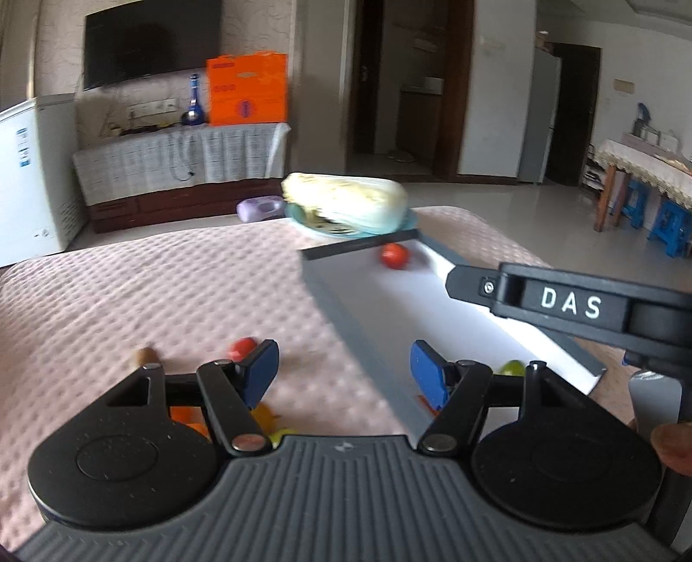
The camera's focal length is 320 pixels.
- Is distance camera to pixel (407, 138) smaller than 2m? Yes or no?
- No.
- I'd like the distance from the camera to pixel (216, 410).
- About 0.07m.
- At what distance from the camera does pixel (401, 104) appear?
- About 3.21m.
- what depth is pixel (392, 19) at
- About 2.68m.
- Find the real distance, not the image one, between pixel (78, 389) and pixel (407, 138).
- About 3.55m.
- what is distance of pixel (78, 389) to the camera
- About 0.21m.
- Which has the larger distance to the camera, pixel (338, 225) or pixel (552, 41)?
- Pixel (552, 41).
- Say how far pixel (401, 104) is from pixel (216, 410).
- About 3.71m.
